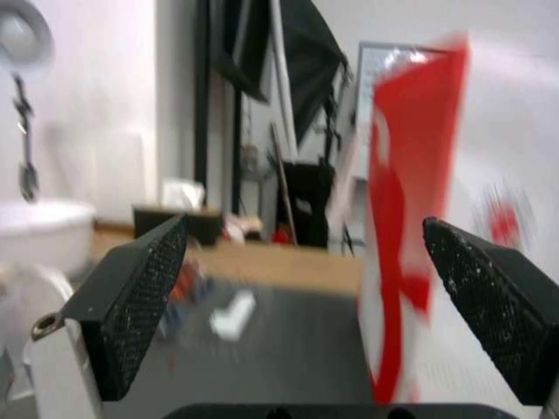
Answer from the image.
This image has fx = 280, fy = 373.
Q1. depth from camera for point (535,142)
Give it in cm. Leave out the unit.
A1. 19.4

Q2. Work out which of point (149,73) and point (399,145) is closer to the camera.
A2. point (399,145)

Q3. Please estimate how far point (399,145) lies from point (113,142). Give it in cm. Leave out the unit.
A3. 84.8

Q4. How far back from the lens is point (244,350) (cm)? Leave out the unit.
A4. 41.9

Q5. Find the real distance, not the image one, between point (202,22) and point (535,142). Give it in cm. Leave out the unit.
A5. 96.7

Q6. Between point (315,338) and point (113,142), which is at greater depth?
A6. point (113,142)

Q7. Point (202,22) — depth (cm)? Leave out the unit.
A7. 93.8

